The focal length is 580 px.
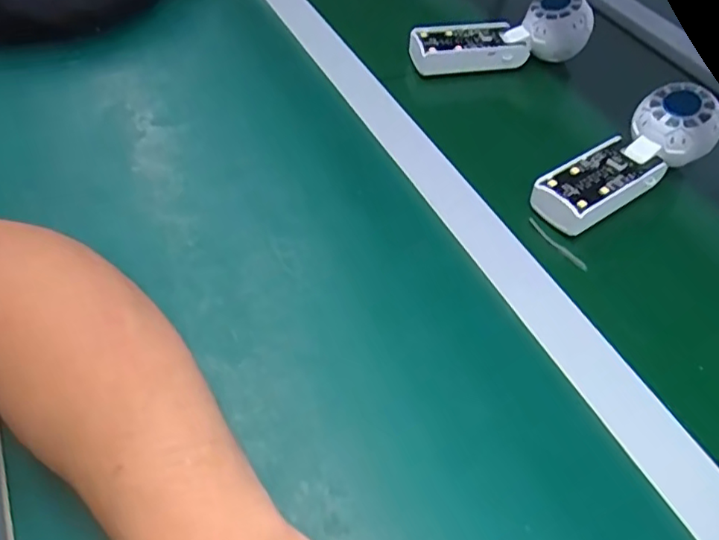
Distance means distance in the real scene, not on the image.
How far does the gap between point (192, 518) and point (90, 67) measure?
0.448 meters

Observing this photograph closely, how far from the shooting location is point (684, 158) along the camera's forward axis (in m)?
0.440

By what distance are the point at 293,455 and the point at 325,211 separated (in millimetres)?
176

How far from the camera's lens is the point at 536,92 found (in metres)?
0.588

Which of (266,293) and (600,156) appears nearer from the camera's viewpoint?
(266,293)

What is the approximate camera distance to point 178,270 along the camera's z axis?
380mm

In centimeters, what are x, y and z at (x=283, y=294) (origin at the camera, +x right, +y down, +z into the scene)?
(-4.8, 1.5, 36.6)

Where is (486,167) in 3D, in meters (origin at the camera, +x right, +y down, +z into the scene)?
(0.149, -0.121, 0.675)

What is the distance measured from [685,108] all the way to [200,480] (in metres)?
0.419

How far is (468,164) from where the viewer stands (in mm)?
669

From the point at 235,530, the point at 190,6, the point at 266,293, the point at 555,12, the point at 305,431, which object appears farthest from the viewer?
the point at 190,6

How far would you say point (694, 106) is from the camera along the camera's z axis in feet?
1.398

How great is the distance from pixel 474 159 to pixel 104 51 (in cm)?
39.4

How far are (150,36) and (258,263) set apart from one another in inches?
11.30

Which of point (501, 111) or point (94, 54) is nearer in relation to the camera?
point (94, 54)

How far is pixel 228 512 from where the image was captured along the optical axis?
0.215m

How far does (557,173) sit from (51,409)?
1.162 feet

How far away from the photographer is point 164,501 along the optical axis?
0.709ft

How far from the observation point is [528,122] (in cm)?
62.5

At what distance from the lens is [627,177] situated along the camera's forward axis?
420 millimetres

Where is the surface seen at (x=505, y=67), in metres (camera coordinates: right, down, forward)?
(0.138, -0.192, 0.540)

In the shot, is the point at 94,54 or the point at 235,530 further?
the point at 94,54

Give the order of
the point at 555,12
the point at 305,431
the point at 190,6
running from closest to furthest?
1. the point at 305,431
2. the point at 555,12
3. the point at 190,6
